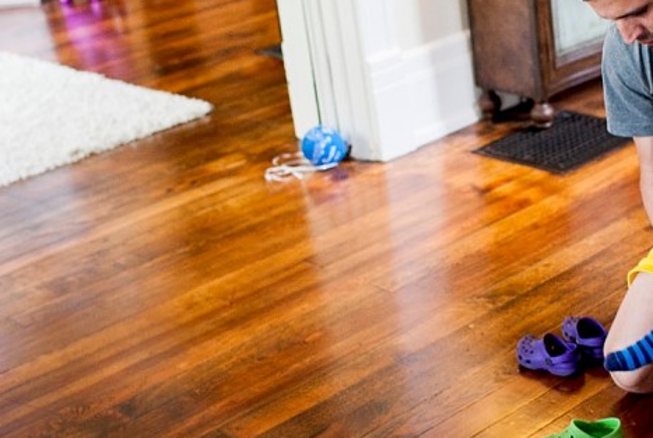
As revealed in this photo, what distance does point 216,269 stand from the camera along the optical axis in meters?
3.24

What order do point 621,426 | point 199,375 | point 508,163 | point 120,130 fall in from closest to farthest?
point 621,426 < point 199,375 < point 508,163 < point 120,130

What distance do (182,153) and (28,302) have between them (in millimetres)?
995

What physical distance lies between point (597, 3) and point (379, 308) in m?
1.03

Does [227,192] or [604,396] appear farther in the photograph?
[227,192]

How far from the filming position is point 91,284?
3.27m

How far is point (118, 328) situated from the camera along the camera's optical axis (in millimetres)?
3011

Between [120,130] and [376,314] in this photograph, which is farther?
[120,130]

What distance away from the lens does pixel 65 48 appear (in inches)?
218

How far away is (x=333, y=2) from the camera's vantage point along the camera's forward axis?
374cm

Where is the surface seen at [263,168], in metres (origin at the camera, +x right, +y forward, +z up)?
(-0.17, 3.89, 0.14)

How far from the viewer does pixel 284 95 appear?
4528mm

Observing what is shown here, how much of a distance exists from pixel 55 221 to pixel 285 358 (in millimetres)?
1175

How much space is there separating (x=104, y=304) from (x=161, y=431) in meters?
0.66

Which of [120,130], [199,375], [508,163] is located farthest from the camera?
[120,130]

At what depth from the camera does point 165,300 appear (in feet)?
10.2

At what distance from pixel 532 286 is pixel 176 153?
60.0 inches

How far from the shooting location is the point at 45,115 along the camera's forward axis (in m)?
4.60

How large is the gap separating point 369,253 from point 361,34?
78cm

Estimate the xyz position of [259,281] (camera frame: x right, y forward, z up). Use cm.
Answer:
(-15, 314, -14)

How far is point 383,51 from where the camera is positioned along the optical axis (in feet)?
12.4

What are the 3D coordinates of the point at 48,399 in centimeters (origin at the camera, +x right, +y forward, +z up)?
(-53, 274, -35)
